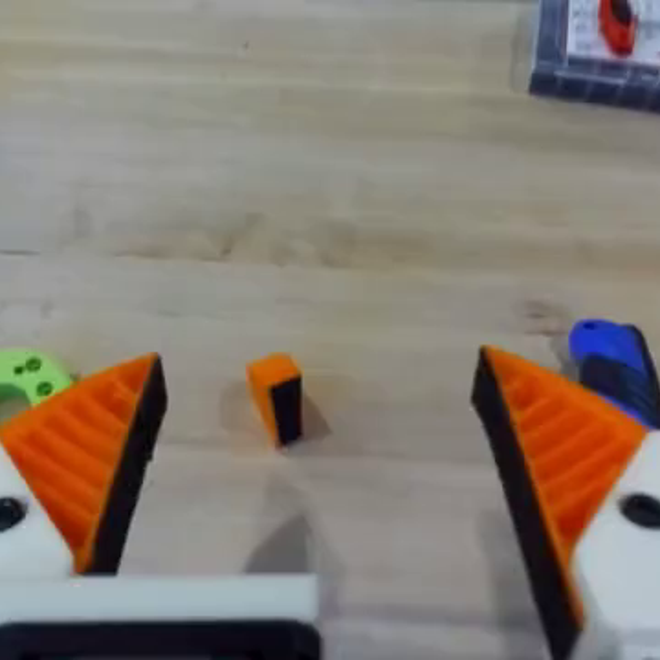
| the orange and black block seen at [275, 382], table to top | 8.8 cm. |
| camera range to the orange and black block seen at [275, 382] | 33.3 cm. |
